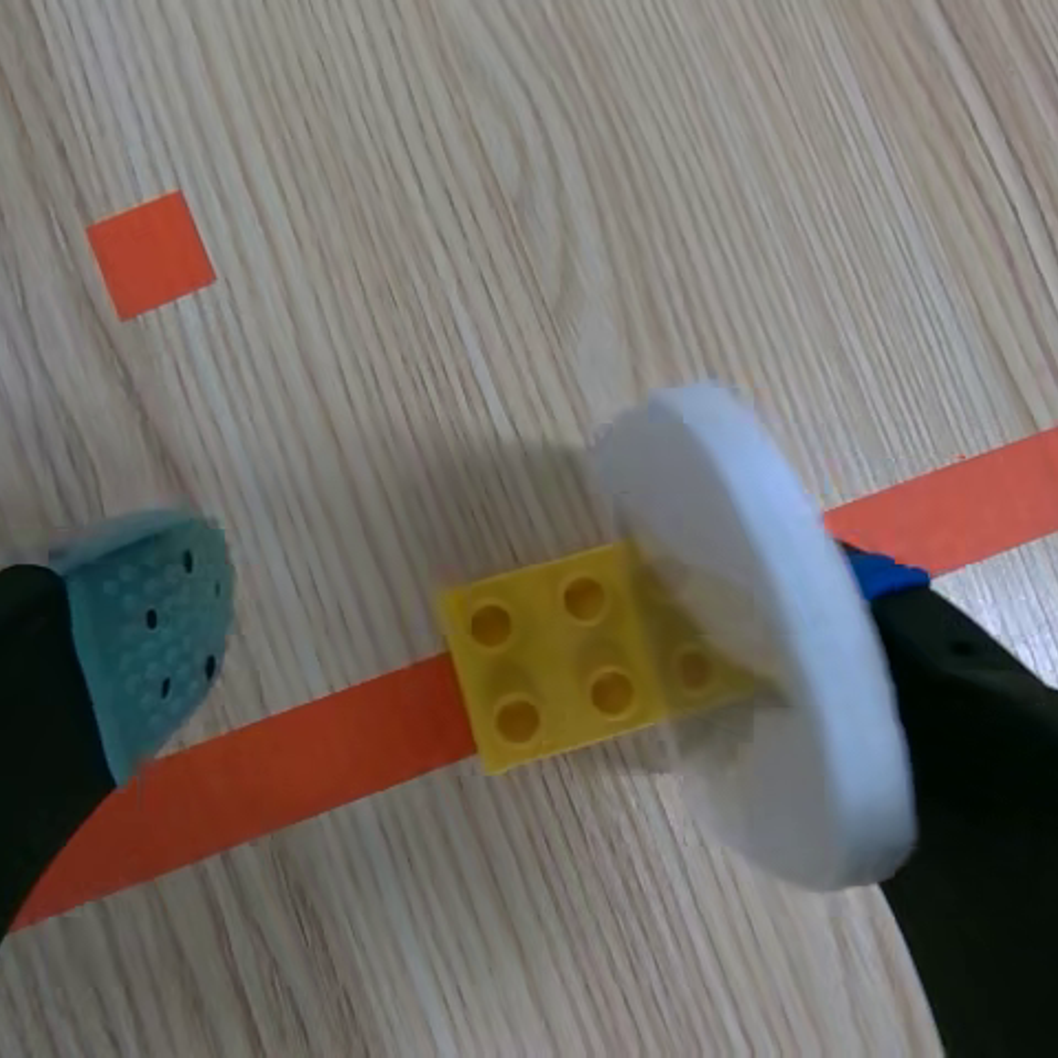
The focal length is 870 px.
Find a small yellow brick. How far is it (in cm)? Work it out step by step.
Position in the image: (567, 653)
Opposite edges: (566, 556), (621, 735)
Apparent size = √((621 - 566)² + (735 - 556)²) = 187 px
Real size ≈ 3.1 cm
Depth = focal length · real size / apparent size = 870 · 3.1 / 187 = 14.4 cm
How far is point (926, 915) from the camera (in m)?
0.097
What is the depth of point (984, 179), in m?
0.184
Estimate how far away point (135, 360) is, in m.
0.167
